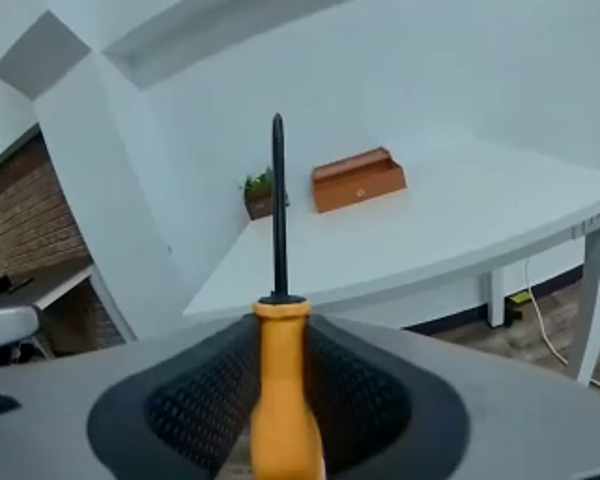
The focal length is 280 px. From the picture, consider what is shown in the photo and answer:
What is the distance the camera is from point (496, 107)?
83.5 cm

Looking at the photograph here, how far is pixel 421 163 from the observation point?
2.830 ft

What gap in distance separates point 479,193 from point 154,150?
1.051 metres

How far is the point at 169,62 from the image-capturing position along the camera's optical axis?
0.862 meters

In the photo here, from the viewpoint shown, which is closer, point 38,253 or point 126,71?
point 126,71

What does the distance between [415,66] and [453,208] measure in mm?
589

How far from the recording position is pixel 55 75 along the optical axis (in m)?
0.724

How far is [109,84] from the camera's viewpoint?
759 millimetres

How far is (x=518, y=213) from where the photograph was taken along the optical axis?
43.2 cm

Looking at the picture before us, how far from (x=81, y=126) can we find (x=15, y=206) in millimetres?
1082

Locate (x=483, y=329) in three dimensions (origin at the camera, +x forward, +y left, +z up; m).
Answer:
(1.160, -0.799, -0.423)

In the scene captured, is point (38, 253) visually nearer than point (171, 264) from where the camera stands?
No

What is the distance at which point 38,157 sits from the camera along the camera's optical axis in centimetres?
110.9

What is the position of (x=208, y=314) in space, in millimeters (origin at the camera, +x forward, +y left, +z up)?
(503, 162, -139)

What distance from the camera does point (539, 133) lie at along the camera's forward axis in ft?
2.799

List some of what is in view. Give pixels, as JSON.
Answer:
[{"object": "container", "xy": [356, 180]}]

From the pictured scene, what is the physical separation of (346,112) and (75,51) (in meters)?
1.005

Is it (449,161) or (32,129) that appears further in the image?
(32,129)
